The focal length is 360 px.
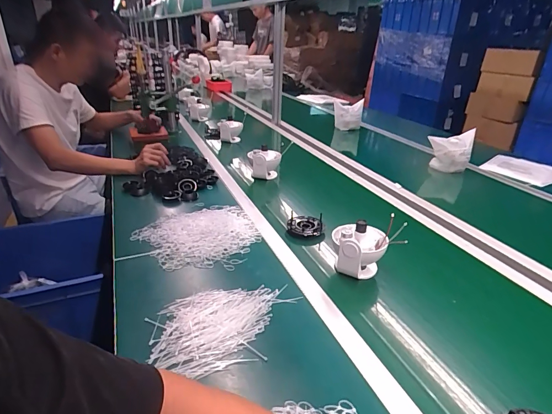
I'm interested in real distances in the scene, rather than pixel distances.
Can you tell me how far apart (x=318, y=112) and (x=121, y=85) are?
1268 millimetres

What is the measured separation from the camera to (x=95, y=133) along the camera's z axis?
1814 mm

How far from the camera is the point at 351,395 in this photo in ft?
1.656

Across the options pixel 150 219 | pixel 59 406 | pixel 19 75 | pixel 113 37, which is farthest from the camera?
pixel 113 37

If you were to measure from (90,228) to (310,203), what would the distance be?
77.9 centimetres

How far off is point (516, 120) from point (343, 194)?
1.889 metres

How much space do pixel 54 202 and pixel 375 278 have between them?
120.0cm

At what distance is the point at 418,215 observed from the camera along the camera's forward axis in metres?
1.068

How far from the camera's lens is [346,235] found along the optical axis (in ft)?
2.371

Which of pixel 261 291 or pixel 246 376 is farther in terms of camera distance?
pixel 261 291

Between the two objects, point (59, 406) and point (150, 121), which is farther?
point (150, 121)

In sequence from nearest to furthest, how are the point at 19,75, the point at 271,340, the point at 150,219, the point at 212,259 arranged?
the point at 271,340
the point at 212,259
the point at 150,219
the point at 19,75

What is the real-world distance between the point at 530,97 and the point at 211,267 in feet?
8.166

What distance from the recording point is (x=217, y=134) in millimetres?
1648

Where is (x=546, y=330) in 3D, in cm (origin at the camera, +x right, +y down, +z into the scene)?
(49.6, 22.6, 65.7)

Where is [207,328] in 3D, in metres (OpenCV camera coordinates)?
(-0.115, 0.206, 0.606)

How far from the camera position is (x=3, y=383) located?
0.742 ft

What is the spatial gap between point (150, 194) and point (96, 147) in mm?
1020

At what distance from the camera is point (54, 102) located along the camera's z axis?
1253mm

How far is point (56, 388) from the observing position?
0.851 feet

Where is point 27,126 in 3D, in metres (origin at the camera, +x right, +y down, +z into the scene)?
(-0.775, -0.250, 1.116)

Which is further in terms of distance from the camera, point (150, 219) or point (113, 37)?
point (113, 37)

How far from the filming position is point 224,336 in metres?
0.591
